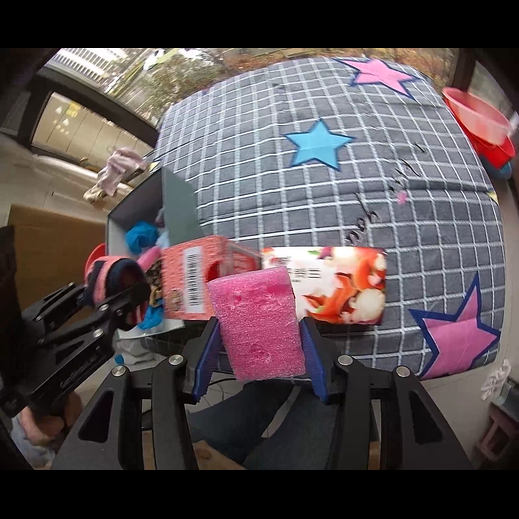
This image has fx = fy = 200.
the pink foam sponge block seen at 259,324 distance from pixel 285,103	44.5 centimeters
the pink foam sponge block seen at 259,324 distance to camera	11.1 centimeters
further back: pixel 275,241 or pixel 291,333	pixel 275,241
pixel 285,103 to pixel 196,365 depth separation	24.9 centimeters
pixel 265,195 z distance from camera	32.3 centimeters
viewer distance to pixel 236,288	11.1 centimeters
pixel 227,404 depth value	37.7 centimeters
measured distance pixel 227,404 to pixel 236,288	40.4 centimeters
